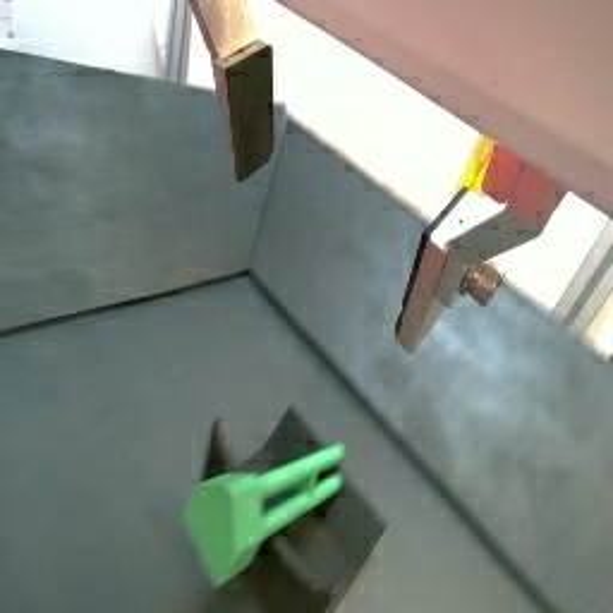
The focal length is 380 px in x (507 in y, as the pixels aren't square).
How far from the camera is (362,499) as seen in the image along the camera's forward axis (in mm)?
326

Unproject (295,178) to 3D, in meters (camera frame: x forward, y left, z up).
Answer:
(0.599, 0.006, 0.156)

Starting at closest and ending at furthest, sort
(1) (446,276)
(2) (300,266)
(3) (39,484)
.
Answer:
(1) (446,276) → (3) (39,484) → (2) (300,266)

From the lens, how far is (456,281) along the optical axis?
10.7cm

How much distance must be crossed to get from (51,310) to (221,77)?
1.136ft

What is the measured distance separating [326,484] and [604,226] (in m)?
0.435

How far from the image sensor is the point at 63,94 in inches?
15.79

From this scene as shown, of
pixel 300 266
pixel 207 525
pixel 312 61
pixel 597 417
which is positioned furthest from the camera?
pixel 312 61

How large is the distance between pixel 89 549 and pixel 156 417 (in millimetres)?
105

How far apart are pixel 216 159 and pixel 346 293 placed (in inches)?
9.21

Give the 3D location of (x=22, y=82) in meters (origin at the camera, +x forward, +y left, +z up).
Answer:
(0.376, 0.280, 0.172)

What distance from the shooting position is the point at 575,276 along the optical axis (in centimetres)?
47.5

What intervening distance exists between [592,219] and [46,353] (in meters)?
0.642

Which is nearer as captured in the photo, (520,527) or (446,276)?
(446,276)

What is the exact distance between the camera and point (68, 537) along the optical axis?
0.265 m

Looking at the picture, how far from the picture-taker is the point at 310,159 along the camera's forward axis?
1.983ft

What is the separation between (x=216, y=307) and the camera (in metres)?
0.496

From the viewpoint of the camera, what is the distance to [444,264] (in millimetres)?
108

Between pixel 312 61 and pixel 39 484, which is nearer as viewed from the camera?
pixel 39 484

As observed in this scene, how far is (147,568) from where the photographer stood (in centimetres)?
26.9

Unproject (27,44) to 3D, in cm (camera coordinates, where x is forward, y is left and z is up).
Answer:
(75.3, 55.0, 40.2)

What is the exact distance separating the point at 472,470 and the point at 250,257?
0.364 meters

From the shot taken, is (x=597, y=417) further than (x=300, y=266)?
No
